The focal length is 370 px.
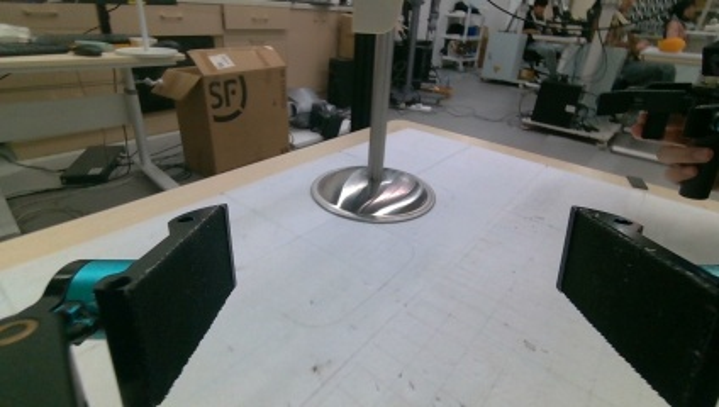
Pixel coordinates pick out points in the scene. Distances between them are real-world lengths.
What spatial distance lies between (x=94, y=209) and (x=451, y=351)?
1.81m

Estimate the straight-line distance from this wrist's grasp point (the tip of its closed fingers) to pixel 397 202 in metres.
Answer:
0.31

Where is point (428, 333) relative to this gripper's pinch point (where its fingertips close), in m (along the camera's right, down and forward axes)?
(0.039, 0.084, 0.145)

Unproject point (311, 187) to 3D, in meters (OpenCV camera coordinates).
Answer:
(-0.059, -0.020, 0.450)

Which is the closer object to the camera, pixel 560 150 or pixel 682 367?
pixel 682 367

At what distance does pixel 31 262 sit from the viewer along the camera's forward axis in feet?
0.98

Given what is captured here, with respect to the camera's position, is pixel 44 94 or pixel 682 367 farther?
pixel 44 94

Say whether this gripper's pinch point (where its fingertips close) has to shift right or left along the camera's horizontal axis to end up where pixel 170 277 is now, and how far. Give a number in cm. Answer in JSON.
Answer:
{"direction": "left", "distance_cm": 4.3}

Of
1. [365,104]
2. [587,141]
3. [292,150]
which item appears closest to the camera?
[365,104]

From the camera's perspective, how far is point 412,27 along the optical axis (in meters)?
3.55

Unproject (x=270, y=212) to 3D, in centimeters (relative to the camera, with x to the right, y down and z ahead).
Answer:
(-9.5, 1.0, 39.4)

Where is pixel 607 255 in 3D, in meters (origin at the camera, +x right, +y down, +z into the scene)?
(0.055, 0.011, 0.081)

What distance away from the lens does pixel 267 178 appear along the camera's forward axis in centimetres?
47.2

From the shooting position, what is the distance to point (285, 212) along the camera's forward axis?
0.40 m

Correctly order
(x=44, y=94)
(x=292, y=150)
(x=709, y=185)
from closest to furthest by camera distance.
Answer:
1. (x=709, y=185)
2. (x=44, y=94)
3. (x=292, y=150)

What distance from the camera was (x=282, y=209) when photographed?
0.40 meters

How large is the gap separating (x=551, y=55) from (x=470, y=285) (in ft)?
18.41

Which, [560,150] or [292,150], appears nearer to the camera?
[292,150]

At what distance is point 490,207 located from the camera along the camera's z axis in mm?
436

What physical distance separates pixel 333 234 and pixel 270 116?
1804mm

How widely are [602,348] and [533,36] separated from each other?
18.073 ft

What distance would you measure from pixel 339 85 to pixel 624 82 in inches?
99.32

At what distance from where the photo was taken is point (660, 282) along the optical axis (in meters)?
0.07

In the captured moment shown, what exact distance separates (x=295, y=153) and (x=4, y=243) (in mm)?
334

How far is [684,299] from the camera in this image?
0.204ft

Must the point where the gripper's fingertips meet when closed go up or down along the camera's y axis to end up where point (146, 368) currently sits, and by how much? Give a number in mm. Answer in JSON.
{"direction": "down", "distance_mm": 19}

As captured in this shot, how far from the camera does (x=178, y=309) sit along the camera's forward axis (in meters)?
0.07
